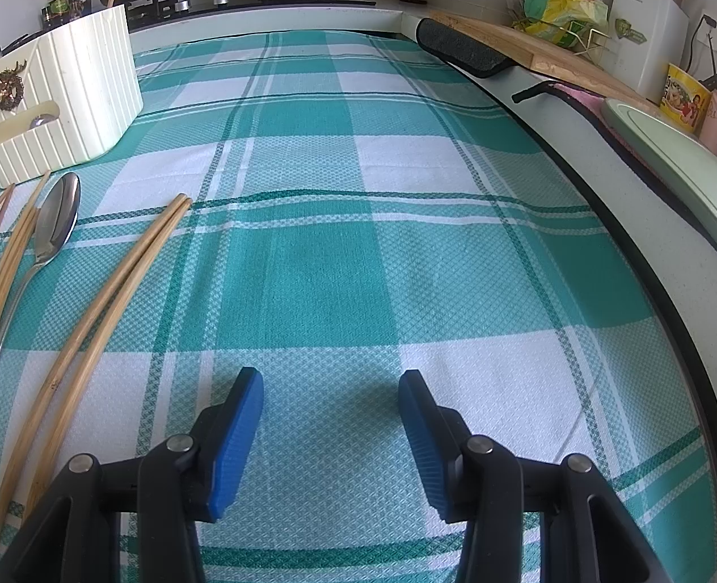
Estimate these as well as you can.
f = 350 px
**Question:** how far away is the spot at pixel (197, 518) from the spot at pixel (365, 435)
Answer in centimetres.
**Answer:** Approx. 6.6 centimetres

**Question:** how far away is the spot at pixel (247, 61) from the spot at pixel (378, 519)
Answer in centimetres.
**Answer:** Approx. 50.7 centimetres

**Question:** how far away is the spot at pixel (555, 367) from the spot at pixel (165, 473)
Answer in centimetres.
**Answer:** Approx. 14.9 centimetres

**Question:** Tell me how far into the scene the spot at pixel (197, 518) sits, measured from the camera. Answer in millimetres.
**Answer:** Approx. 58 millimetres

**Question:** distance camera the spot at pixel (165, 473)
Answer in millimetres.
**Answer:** Approx. 60 millimetres

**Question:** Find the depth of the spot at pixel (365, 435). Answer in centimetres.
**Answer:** Approx. 11.4 centimetres

